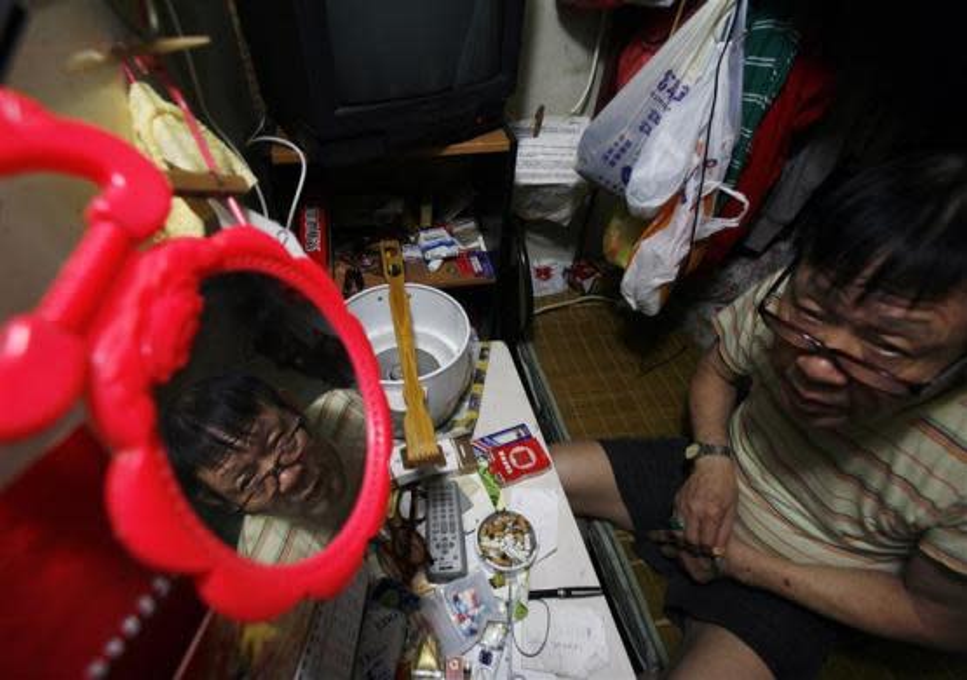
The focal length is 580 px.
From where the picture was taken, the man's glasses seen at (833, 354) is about 0.476 m away.
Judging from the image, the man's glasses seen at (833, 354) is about 0.145 m long.
